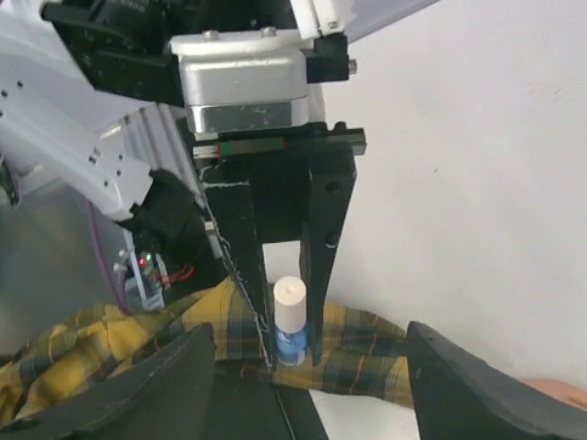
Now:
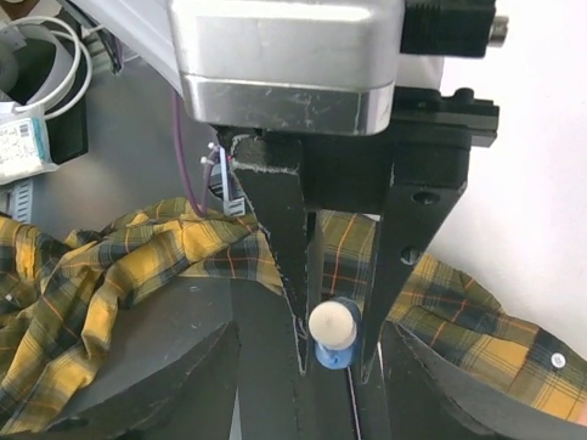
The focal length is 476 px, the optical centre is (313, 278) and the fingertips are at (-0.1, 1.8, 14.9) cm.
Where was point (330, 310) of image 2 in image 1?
[287, 283]
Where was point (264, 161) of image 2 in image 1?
[224, 180]
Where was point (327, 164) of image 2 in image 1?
[262, 188]
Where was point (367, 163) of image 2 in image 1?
[288, 183]
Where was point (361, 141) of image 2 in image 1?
[284, 159]
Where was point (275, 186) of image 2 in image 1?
[233, 198]
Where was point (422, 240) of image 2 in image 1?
[337, 225]
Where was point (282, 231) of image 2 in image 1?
[239, 239]
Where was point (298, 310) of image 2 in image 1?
[258, 307]
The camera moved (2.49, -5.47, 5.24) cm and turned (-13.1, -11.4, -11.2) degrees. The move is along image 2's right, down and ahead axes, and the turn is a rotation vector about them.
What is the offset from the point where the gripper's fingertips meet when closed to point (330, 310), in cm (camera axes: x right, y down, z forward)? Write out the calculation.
In image 1: (287, 283)
Lens distortion: small
Corrected for the turn = (287, 283) rotated by (13.1, 11.4, 11.2) degrees = (393, 176)
Shift in y = 176 − 310 = -134 px
Pixels from centre = 176 − 278 = -102 px
Depth = (focal length × move down − pixels from centre × move ahead) / shift = (476 × (-5.47) − (-102) × 5.24) / (-134) = (-2603.72 − (-534.48)) / (-134) = -2069.24 / (-134) = 15.4 cm
Right of the camera = (x − centre x) × depth / focal length = (330 − 313) × 15.4 / 476 = 0.6 cm
Down from the camera = (y − centre y) × depth / focal length = (310 − 278) × 15.4 / 476 = 1.0 cm
Offset = (right, down, depth) − fingertips = (0.6, 1.0, 15.4) − (-0.1, 1.8, 14.9) = (0.7, -0.8, 0.5) cm
Is that point where the fingertips would close? maybe
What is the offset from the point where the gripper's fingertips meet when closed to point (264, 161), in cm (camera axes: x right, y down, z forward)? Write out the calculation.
In image 1: (224, 180)
Lens distortion: small
Corrected for the turn = (224, 180) rotated by (13.1, 11.4, 11.2) degrees = (349, 54)
Shift in y = 54 − 161 = -107 px
Pixels from centre = 54 − 278 = -224 px
Depth = (focal length × move down − pixels from centre × move ahead) / shift = (476 × (-5.47) − (-224) × 5.24) / (-107) = (-2603.72 − (-1173.76)) / (-107) = -1429.96 / (-107) = 13.4 cm
Right of the camera = (x − centre x) × depth / focal length = (264 − 313) × 13.4 / 476 = -1.4 cm
Down from the camera = (y − centre y) × depth / focal length = (161 − 278) × 13.4 / 476 = -3.3 cm
Offset = (right, down, depth) − fingertips = (-1.4, -3.3, 13.4) − (-0.1, 1.8, 14.9) = (-1.3, -5.1, -1.5) cm
Is that point where the fingertips would close? no
